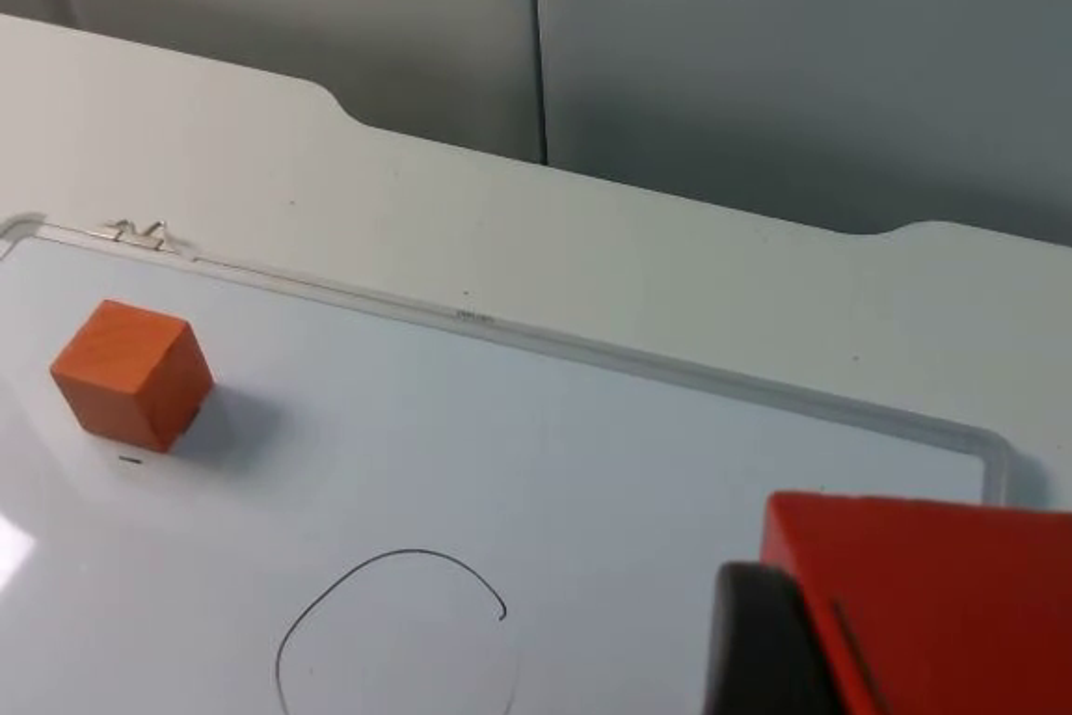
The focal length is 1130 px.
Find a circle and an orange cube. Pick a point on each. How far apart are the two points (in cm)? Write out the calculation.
Circle: at (395, 650), depth ≈ 51.2 cm
Orange cube: at (129, 375), depth ≈ 54.7 cm
Gap across the image ≈ 18.1 cm
Depth gap = 54.7 - 51.2 = 3.5 cm
Total distance = √(gap across the image² + depth gap²) = √(18.1² + 3.5²) = 18.4 cm
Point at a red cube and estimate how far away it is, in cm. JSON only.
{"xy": [985, 602], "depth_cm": 11.3}
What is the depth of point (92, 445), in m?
0.58
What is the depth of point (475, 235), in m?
0.69
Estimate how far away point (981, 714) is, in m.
0.10
